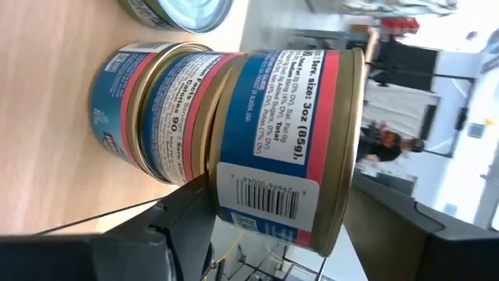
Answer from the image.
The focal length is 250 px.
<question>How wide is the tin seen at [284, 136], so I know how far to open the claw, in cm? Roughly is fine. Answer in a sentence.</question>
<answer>For the tin seen at [284, 136], the width is 5 centimeters.</answer>
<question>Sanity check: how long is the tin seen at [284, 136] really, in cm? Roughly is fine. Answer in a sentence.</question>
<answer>The longest visible dimension of the tin seen at [284, 136] is 7 centimeters.</answer>
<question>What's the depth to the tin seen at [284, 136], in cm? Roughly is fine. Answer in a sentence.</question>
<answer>Measured from the camera, the tin seen at [284, 136] is 9 centimeters away.</answer>
